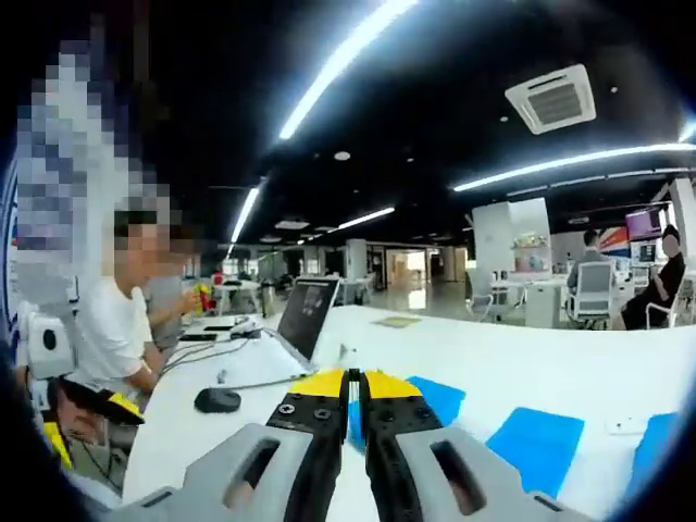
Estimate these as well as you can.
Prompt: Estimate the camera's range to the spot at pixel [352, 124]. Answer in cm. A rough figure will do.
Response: ~229 cm

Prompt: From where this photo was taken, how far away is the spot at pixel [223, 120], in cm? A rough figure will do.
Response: ~190 cm

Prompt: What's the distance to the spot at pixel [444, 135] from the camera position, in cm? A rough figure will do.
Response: ~233 cm

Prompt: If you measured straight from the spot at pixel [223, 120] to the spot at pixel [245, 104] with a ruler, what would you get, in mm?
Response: ~374 mm

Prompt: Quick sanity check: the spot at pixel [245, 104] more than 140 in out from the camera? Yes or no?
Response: No

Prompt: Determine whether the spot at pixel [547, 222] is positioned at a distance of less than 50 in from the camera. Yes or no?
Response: No

